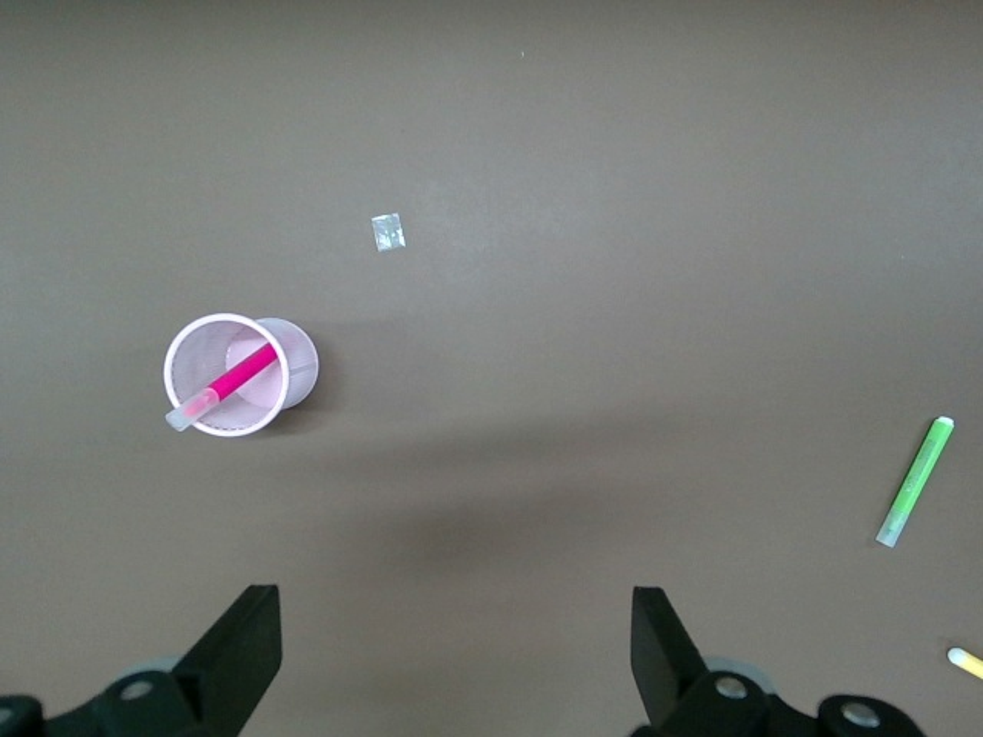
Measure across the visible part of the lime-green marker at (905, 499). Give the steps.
True span ≈ 13.2 cm
Edges: (883, 544), (947, 417)
Span in pixels = √((947 - 883)² + (544 - 417)²) = 142 px
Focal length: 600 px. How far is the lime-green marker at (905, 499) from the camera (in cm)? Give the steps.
Distance from the camera = focal length · true span / span in pixels = 600 · 13.2 / 142 = 55.8 cm
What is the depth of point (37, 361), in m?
0.517
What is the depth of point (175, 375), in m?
0.435
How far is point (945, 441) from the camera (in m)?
0.550
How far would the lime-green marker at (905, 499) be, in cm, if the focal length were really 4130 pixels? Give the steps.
Distance from the camera = focal length · true span / span in pixels = 4130 · 13.2 / 142 = 383.9 cm
